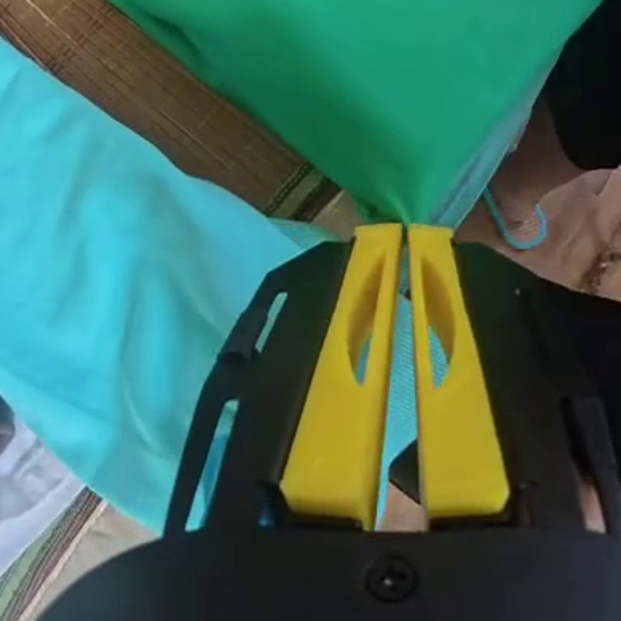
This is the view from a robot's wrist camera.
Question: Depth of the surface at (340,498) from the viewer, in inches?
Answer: 2.7 in

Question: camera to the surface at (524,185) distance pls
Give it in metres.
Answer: 0.609 m

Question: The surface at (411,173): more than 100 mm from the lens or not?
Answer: yes

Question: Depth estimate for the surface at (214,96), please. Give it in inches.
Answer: 8.7 in

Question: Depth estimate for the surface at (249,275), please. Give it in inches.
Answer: 7.3 in

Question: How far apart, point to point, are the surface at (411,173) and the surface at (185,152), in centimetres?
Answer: 11.9 cm

